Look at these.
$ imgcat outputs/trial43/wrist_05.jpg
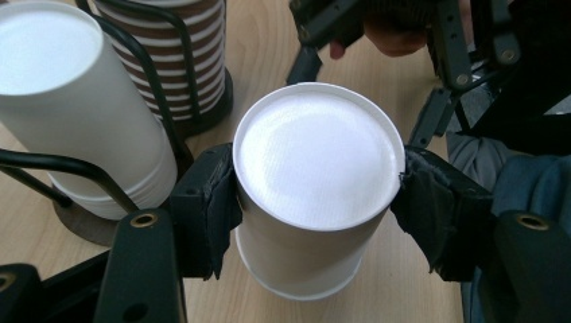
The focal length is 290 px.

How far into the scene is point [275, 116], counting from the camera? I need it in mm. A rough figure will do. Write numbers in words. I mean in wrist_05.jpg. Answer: one hundred one millimetres
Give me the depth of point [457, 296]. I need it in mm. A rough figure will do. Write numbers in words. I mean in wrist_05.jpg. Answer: two hundred forty-six millimetres
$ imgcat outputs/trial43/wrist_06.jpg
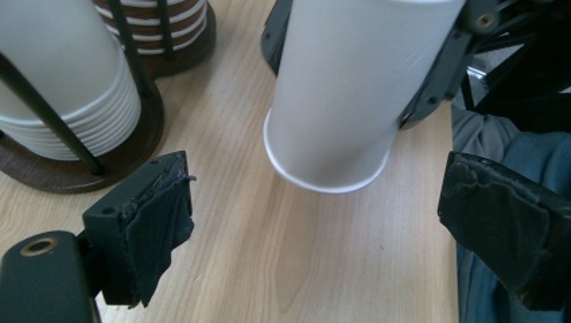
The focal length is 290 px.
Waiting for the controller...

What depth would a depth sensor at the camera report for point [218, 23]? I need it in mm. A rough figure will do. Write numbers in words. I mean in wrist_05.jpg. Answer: two hundred ten millimetres
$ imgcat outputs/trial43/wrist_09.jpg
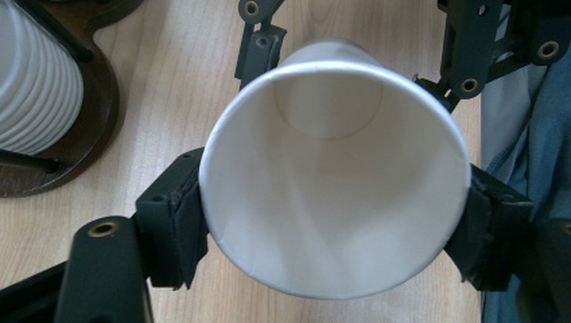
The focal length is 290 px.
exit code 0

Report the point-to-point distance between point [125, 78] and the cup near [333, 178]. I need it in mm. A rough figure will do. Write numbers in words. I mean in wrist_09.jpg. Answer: one hundred forty-four millimetres
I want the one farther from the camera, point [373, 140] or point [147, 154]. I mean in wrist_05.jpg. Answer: point [147, 154]
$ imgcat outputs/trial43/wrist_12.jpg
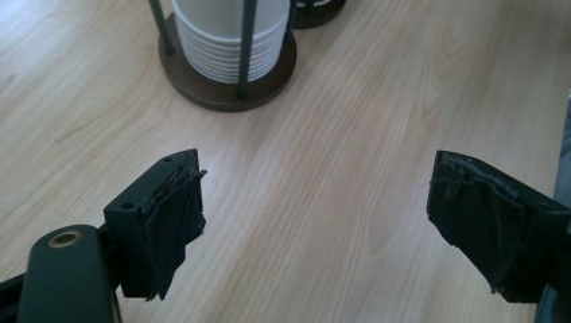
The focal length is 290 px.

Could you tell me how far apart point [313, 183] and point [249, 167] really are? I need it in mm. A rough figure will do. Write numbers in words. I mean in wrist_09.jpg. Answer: thirty-one millimetres
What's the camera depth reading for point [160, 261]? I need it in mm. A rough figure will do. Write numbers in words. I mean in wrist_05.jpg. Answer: fifty-six millimetres
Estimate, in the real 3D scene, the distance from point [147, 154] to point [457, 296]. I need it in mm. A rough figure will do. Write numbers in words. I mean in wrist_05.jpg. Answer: two hundred sixty-nine millimetres
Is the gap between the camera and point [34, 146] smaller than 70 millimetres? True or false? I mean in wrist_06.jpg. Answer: false
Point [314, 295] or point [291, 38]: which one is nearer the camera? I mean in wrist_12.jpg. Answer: point [314, 295]
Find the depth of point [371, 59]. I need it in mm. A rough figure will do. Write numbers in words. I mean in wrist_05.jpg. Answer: three hundred sixty-one millimetres
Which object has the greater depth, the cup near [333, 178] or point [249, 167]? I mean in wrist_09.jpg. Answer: the cup near [333, 178]
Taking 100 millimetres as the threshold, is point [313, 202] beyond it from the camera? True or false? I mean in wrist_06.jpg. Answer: true
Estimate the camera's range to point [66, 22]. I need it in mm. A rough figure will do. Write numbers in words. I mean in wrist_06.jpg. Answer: one hundred twenty-four millimetres
